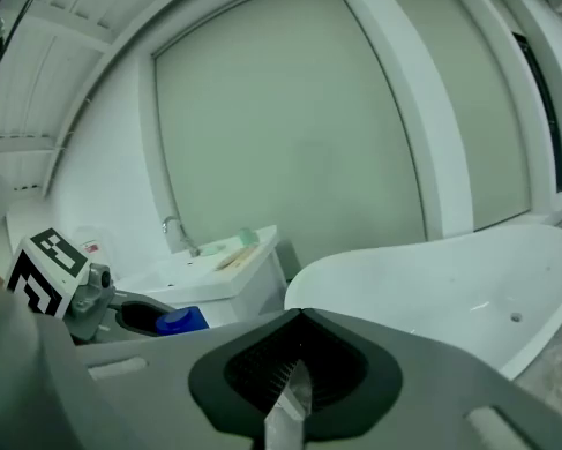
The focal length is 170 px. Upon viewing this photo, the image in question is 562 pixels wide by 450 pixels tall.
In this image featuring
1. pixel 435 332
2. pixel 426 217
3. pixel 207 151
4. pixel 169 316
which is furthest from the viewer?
pixel 207 151

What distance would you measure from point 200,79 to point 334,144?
1025 millimetres

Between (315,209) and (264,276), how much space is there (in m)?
0.46

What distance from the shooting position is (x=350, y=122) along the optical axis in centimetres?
80.8

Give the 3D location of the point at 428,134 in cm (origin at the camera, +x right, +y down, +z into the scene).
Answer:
(66.8, -42.7, 58.7)

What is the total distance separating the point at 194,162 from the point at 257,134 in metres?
0.46

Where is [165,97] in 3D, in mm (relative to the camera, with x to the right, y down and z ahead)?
(-898, -955, 1047)

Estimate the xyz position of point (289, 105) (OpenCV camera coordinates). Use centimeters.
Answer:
(3.2, -66.5, 86.6)

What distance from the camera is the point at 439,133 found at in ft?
1.86

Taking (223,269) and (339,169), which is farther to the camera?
(339,169)

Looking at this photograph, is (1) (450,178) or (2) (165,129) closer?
(1) (450,178)

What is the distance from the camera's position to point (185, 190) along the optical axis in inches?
44.34

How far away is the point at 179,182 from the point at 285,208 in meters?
0.77

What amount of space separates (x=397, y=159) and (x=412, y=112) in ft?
0.85

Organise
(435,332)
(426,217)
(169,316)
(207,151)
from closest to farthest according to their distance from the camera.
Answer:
(169,316)
(435,332)
(426,217)
(207,151)

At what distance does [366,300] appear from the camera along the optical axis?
66.3 cm

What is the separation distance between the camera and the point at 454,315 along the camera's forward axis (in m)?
0.56

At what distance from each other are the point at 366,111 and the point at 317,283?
903mm

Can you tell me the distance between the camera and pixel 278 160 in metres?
0.94

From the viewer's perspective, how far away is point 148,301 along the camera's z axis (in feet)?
0.58

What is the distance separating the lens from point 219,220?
1.10 m

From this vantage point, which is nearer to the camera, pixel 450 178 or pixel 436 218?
pixel 450 178

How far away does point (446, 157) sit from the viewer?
580 millimetres
